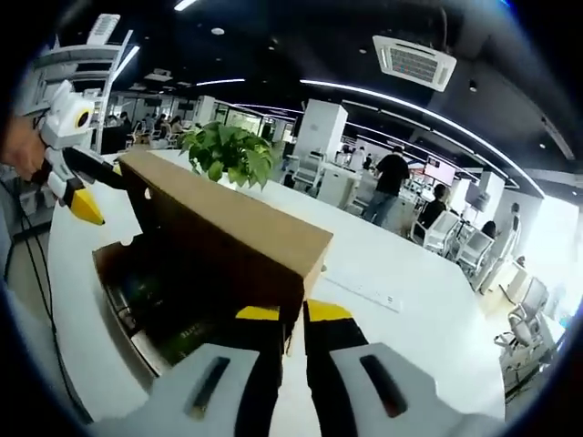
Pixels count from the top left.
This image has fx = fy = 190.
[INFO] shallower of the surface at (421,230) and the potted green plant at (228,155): the potted green plant at (228,155)
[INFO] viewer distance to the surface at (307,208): 900 mm
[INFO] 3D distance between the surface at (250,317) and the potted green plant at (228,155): 584 mm
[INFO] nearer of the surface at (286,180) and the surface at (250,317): the surface at (250,317)
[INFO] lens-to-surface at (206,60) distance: 3130 mm
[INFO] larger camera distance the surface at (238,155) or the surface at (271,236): the surface at (238,155)
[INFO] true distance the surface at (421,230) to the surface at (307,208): 2021 mm
